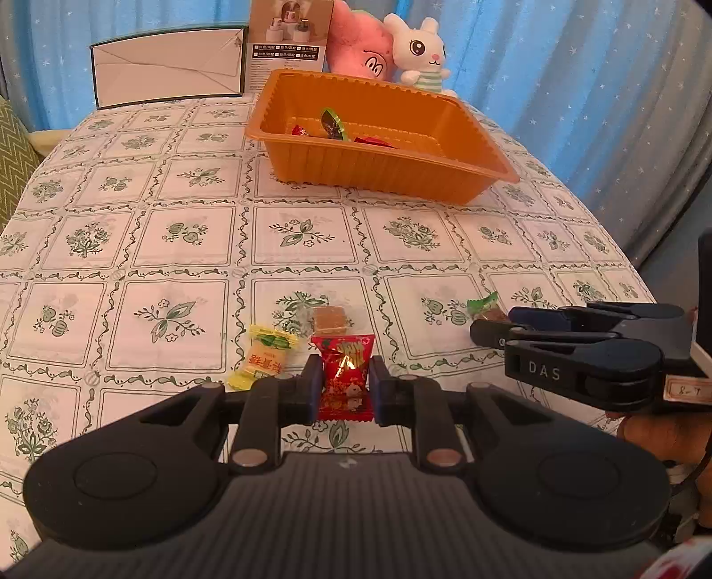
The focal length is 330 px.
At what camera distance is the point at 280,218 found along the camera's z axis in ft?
0.947

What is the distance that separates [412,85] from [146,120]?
446mm

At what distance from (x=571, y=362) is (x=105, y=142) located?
1.742 ft

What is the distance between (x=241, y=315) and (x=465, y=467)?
0.620 ft

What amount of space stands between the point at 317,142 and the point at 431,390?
23.2cm

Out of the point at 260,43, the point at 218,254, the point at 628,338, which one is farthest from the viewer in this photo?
the point at 260,43

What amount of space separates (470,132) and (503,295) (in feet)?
0.764

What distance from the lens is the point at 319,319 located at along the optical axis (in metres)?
0.216

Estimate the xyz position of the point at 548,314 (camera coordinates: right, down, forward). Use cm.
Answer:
(13.0, 2.1, 18.7)

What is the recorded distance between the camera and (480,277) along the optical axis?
0.284 meters

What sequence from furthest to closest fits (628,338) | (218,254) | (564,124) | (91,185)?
(564,124) → (91,185) → (218,254) → (628,338)

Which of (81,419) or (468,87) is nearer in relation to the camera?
(81,419)

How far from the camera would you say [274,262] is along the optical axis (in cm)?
25.4

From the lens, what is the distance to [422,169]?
0.300m

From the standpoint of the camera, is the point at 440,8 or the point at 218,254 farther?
the point at 440,8

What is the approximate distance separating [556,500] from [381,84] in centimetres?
47.7

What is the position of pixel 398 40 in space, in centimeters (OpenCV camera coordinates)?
(9.0, -42.0, 46.4)

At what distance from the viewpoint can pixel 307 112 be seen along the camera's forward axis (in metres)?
0.418

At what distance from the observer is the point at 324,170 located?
12.15 inches

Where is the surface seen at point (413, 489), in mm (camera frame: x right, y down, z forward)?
(12, 38, 51)

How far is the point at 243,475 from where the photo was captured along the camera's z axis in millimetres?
54

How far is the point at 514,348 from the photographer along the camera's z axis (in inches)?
6.27

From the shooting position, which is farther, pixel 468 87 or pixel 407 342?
pixel 468 87
